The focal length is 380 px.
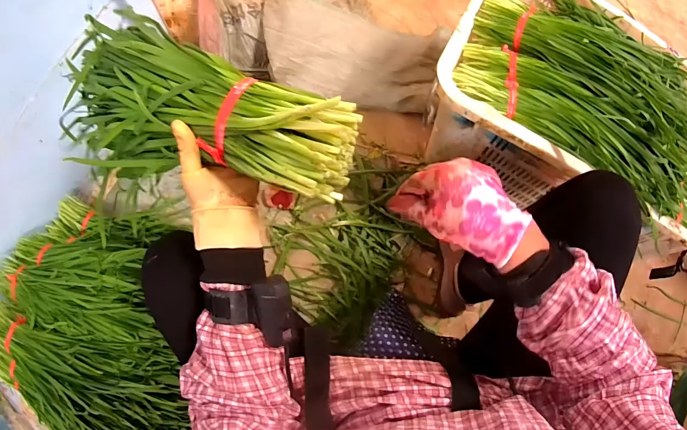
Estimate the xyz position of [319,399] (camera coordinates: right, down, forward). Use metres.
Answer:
(-0.025, 0.200, 0.372)

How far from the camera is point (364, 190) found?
2.709ft

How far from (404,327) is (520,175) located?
33.6 centimetres

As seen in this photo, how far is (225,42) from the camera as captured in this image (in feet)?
2.900

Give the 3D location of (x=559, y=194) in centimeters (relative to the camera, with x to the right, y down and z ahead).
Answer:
(27.9, -1.7, 43.2)

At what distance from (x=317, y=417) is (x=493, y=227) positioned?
0.265 m

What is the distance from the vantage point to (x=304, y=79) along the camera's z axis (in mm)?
891

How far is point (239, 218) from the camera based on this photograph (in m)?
0.368

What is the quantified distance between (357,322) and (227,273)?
0.457 metres

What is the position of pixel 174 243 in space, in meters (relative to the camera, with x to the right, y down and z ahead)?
(-0.194, 0.039, 0.408)

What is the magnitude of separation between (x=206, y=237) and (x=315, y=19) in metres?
0.724

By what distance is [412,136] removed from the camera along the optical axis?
2.870ft

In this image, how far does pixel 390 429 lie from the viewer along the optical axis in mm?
299

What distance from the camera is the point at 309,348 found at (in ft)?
1.381

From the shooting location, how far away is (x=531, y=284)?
29.4cm

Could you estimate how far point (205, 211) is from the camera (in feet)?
1.177

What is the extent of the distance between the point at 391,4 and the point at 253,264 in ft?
3.248
